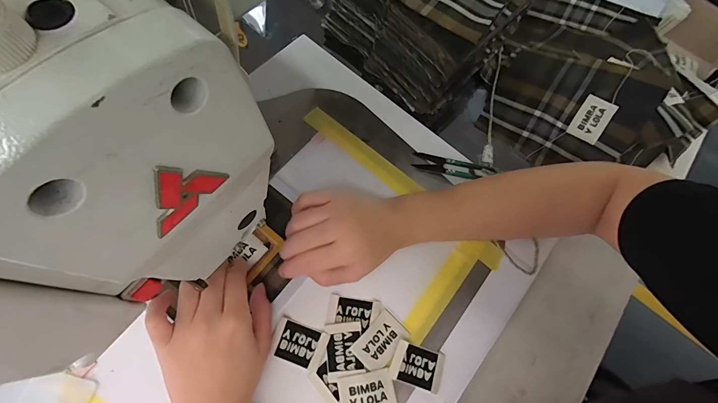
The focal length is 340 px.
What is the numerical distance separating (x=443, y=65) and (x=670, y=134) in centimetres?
28.1

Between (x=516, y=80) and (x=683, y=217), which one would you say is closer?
(x=683, y=217)

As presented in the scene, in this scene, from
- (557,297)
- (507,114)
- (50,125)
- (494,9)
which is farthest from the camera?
(507,114)

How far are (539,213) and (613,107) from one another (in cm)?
19.2

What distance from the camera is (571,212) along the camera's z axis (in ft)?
0.988

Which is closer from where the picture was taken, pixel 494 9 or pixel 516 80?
pixel 494 9

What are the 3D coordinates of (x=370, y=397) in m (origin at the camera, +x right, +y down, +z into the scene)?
(0.010, 0.172, 0.298)

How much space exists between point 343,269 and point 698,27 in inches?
24.70

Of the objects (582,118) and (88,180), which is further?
(582,118)

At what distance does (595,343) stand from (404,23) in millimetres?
384

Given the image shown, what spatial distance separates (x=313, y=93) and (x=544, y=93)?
0.273m

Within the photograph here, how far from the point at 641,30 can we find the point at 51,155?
620 mm

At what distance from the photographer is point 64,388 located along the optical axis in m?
0.283

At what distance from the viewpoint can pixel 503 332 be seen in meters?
0.342

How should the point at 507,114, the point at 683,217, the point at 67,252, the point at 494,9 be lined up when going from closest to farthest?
the point at 67,252 → the point at 683,217 → the point at 494,9 → the point at 507,114

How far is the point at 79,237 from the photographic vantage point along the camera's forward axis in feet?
0.383

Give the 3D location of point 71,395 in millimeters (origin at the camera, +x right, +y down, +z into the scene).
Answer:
(-239, 161, 283)

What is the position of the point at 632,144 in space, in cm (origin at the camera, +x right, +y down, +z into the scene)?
(31.6, -6.6, 39.3)

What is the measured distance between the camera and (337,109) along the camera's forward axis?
399mm

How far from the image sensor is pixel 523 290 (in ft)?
1.134

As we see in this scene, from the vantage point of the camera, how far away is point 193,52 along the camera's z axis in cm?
10.9

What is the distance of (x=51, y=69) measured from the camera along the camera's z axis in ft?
0.305

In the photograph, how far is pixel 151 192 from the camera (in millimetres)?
129
